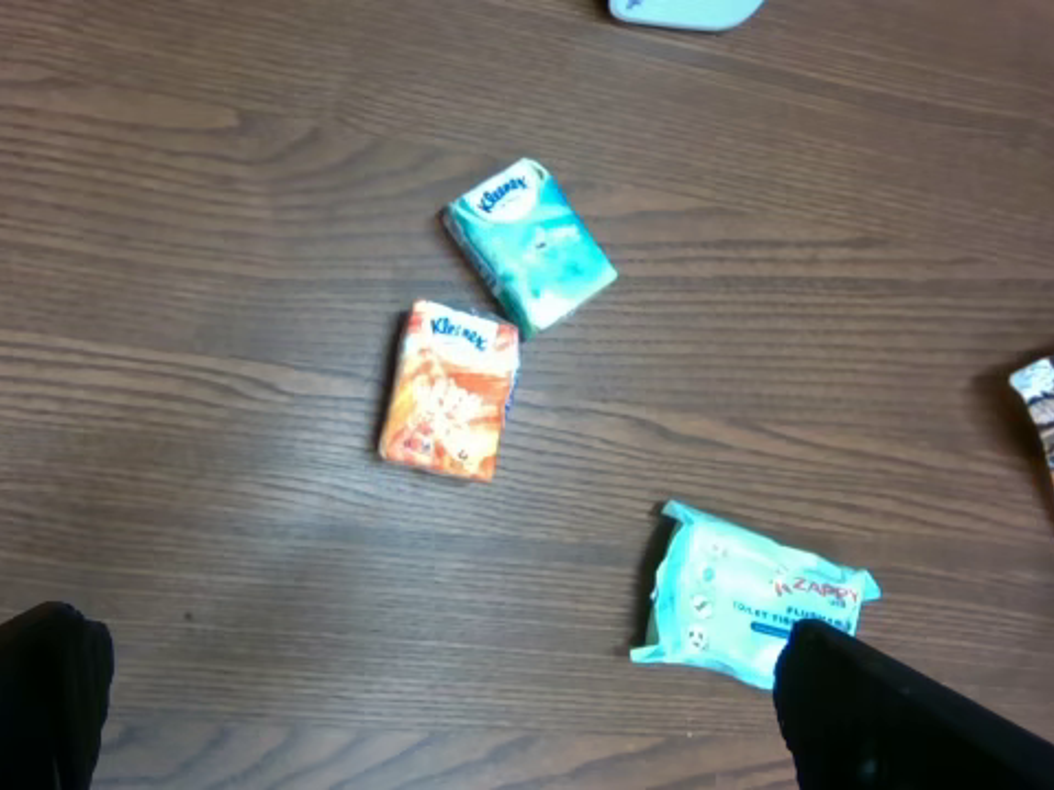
Q: What's the camera depth reading for the teal packet at (x=738, y=584)?
a. 98 cm
b. 34 cm
c. 58 cm
d. 20 cm
A: b
Q: Edge to edge, how wide is the orange packet at (x=457, y=365)?
a. 5 cm
b. 2 cm
A: a
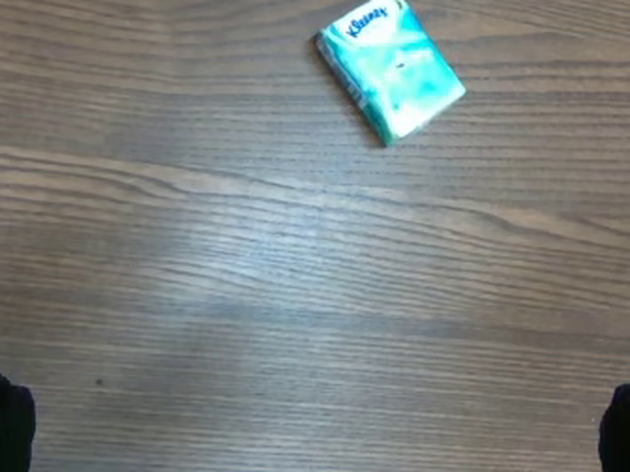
Q: What's the camera depth reading for the teal tissue pack?
a. 16 cm
b. 34 cm
c. 69 cm
d. 141 cm
A: b
Q: Edge to edge, how wide is the teal tissue pack?
a. 5 cm
b. 24 cm
c. 52 cm
d. 11 cm
A: a
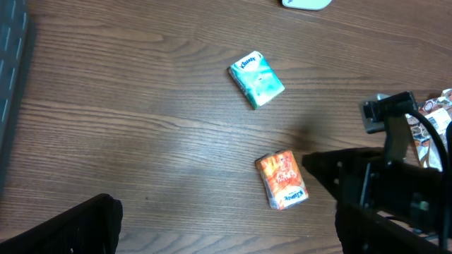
Q: What's the camera depth reading for the teal tissue pack?
a. 23 cm
b. 34 cm
c. 16 cm
A: b
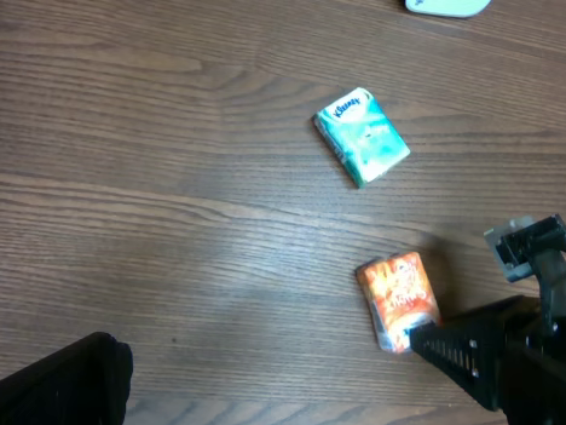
Q: What's the camera depth reading for the orange packet?
a. 33 cm
b. 158 cm
c. 72 cm
A: a
